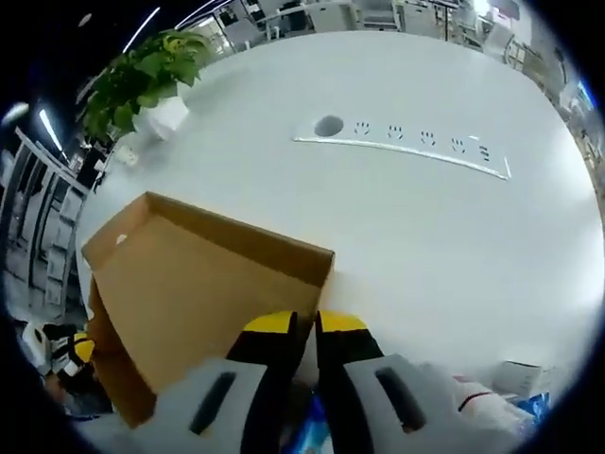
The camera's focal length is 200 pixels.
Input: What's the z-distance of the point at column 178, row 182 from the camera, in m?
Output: 0.301 metres
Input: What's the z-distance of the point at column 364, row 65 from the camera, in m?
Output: 0.296 metres
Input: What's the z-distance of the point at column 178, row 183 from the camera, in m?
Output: 0.300 metres
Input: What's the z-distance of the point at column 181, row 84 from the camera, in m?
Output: 0.717 metres
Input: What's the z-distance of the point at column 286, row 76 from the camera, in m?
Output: 0.347 metres
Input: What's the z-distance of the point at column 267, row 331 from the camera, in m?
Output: 0.087 metres
